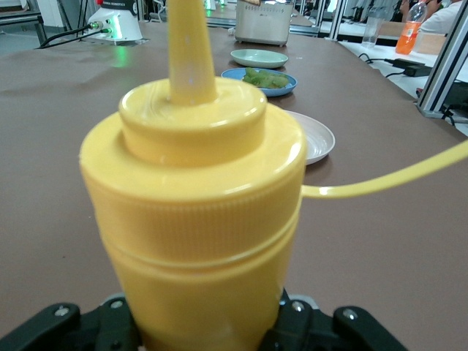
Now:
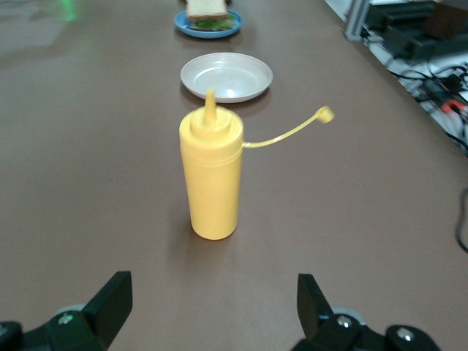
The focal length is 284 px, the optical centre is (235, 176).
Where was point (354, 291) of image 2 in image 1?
out of view
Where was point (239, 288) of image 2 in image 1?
out of view
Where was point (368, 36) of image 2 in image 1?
[450, 115]
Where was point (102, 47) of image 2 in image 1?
hidden
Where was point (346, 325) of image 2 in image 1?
on the gripper
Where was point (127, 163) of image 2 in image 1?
hidden
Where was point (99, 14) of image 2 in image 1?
[147, 64]
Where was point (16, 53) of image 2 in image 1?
[46, 85]
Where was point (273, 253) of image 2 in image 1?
out of view
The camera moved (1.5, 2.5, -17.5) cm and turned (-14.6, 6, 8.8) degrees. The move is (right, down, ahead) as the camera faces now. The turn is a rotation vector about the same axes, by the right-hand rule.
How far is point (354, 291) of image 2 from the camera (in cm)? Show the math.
In image 1: out of view, so can't triangulate
Depth ≈ 33.1 cm
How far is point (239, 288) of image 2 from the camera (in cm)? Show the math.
In image 1: out of view, so can't triangulate
Depth ≈ 33.0 cm
